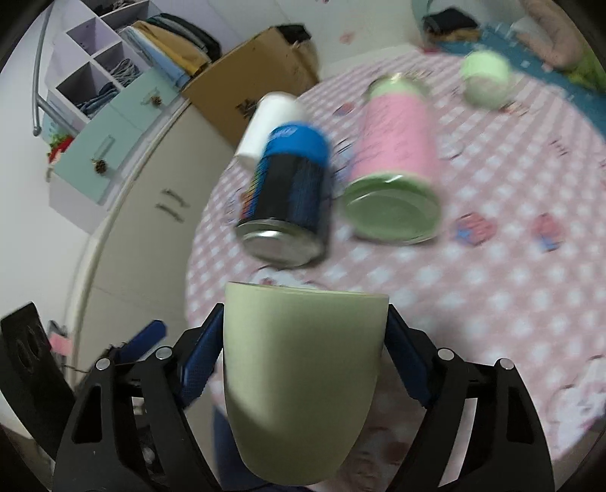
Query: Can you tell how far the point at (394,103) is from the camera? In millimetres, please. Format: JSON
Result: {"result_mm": 133}
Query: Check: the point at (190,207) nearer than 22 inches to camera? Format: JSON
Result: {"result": false}
